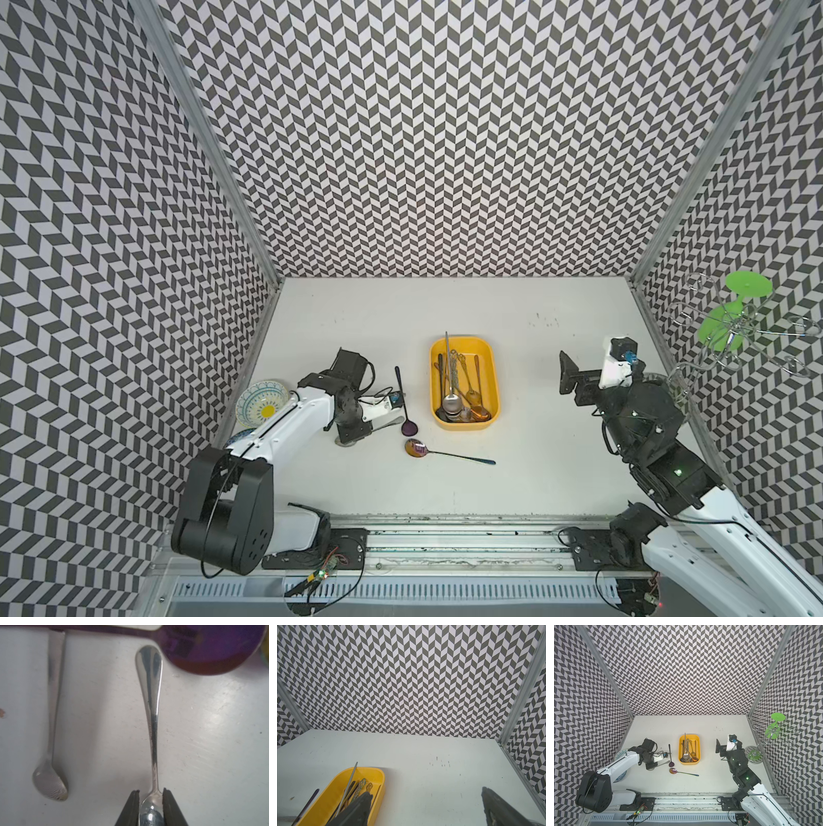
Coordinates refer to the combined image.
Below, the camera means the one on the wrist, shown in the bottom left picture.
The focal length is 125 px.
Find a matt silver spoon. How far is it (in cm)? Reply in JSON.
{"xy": [54, 698], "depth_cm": 10.6}
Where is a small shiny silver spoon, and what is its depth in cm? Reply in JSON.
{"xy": [150, 698], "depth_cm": 9.8}
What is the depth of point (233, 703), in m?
0.093
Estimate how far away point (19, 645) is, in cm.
9.6
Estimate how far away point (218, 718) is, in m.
0.098
